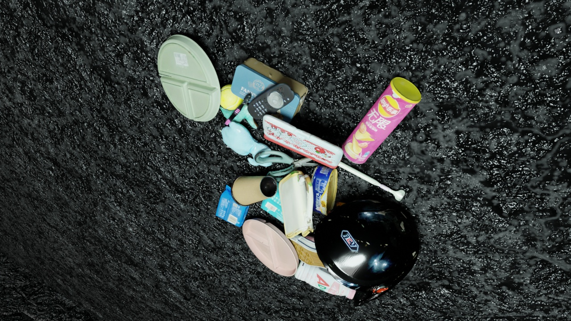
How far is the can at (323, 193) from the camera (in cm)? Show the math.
Edges: (324, 166), (324, 215)
True size parallel to the image plane ≈ 13.0 cm
Size in the image = 215 − 166 = 49 px
Focal length ≈ 410 px
Depth = focal length × true size / size in the image = 410 × 13.0 / 49 = 108.8 cm
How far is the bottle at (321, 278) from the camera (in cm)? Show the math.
Edges: (297, 268), (355, 294)
True size parallel to the image plane ≈ 20.4 cm
Size in the image = √((355 − 297)² + (294 − 268)²) = 64 px
Depth = focal length × true size / size in the image = 410 × 20.4 / 64 = 130.7 cm
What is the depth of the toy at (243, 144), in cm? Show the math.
Edges: (224, 126), (270, 165)
True size parallel to the image plane ≈ 16.3 cm
Size in the image = √((270 − 224)² + (165 − 126)²) = 60 px
Depth = focal length × true size / size in the image = 410 × 16.3 / 60 = 111.4 cm
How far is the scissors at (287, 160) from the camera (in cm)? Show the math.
Edges: (258, 152), (317, 165)
True size parallel to the image plane ≈ 16.0 cm
Size in the image = √((317 − 258)² + (165 − 152)²) = 60 px
Depth = focal length × true size / size in the image = 410 × 16.0 / 60 = 109.3 cm
